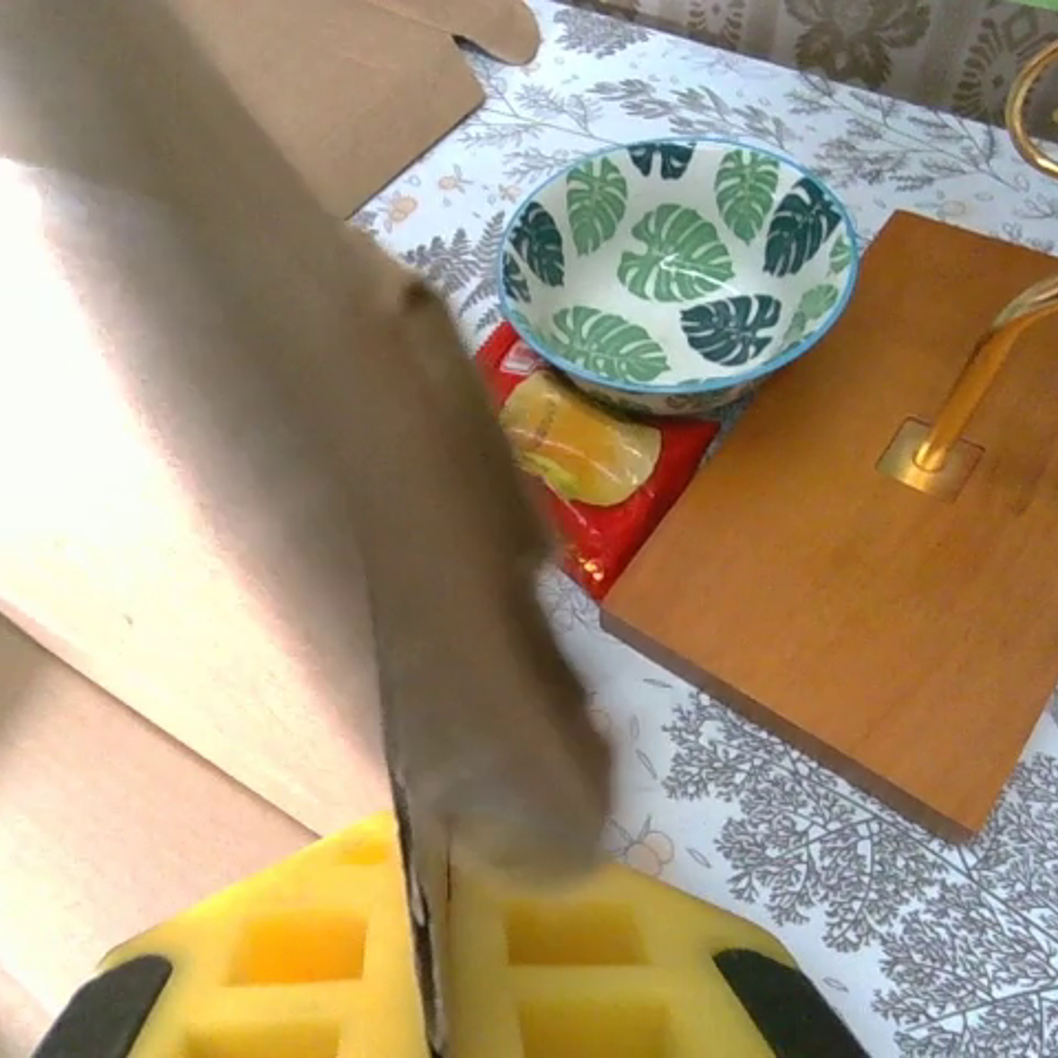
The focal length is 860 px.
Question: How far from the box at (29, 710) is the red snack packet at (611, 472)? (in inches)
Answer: 8.6in

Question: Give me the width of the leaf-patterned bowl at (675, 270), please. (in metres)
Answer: 0.118m

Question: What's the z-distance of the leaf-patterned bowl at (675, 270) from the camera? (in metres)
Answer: 0.351m

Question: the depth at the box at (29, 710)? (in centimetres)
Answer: 30.0cm

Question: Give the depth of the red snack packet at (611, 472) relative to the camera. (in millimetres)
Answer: 297mm

